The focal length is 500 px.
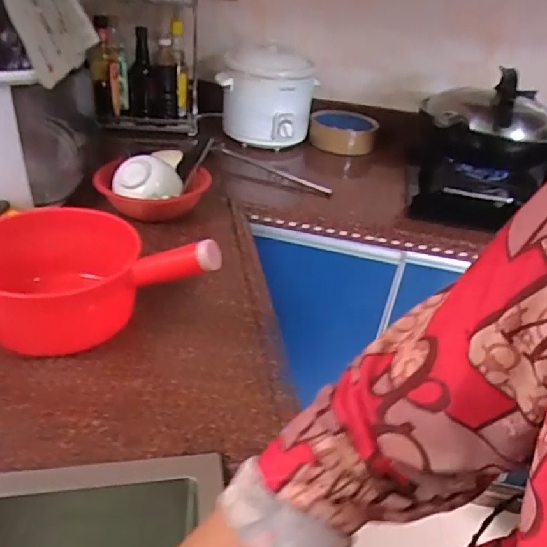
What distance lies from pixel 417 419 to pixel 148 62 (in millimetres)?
1191

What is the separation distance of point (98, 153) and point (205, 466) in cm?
95.9

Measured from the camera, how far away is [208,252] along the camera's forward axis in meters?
0.56

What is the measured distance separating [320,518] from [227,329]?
0.38 meters

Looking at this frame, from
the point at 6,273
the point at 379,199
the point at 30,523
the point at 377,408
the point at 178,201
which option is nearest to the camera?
the point at 377,408

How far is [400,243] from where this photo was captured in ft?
3.07

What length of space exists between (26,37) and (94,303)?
0.37 metres

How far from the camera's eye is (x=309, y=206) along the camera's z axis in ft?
3.49

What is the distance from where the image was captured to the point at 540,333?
20.7 centimetres

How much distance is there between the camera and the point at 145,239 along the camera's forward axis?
2.768ft

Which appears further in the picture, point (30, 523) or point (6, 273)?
point (6, 273)

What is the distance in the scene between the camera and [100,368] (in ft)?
1.93

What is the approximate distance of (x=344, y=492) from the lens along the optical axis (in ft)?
1.01

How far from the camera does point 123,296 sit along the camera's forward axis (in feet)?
1.99

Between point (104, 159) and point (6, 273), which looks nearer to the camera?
point (6, 273)

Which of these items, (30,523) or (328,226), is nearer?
(30,523)

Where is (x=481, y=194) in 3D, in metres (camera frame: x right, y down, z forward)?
(0.470, -0.179, 1.121)

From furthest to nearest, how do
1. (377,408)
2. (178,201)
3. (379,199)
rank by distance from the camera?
(379,199)
(178,201)
(377,408)

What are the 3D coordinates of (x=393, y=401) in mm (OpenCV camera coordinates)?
(70, 75, 290)

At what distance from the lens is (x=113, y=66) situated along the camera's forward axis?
1148 mm

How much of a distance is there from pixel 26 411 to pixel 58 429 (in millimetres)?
46

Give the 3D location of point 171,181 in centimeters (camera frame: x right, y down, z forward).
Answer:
(-18.1, -16.3, 87.9)

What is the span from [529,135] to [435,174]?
19.1 cm
